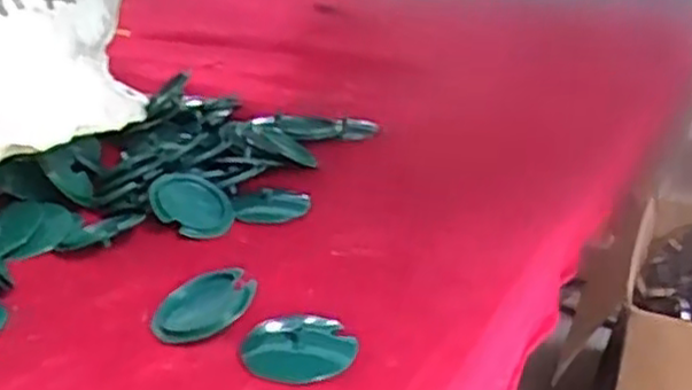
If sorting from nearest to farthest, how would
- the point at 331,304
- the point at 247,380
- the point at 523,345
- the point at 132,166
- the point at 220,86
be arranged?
the point at 247,380 → the point at 331,304 → the point at 523,345 → the point at 132,166 → the point at 220,86

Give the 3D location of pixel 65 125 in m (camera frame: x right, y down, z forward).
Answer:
(-0.250, -0.062, 0.724)

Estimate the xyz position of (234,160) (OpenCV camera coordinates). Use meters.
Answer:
(-0.111, -0.035, 0.814)

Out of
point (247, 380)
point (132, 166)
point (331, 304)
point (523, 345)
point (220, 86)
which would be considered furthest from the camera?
point (220, 86)

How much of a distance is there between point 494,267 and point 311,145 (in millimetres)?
312

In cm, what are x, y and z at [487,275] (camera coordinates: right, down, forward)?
(11.3, 6.5, 65.9)

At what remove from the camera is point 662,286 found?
5.262 feet

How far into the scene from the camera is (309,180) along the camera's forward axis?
82.5 centimetres

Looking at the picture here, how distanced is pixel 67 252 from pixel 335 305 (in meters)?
0.240

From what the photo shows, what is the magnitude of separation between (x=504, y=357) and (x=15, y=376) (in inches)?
14.06

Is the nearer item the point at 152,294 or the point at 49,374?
the point at 49,374

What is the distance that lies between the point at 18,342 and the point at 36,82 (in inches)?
11.13

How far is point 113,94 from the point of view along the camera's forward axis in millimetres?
890

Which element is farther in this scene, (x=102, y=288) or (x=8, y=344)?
(x=102, y=288)

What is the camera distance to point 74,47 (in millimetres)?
861

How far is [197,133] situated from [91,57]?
143mm

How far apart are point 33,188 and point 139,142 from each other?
169 mm

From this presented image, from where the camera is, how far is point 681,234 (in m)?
1.775

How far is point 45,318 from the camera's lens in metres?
0.581

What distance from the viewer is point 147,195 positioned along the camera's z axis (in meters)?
0.718

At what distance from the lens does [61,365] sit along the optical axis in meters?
0.533

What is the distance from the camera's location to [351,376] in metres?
0.524

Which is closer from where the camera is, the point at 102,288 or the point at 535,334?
the point at 102,288
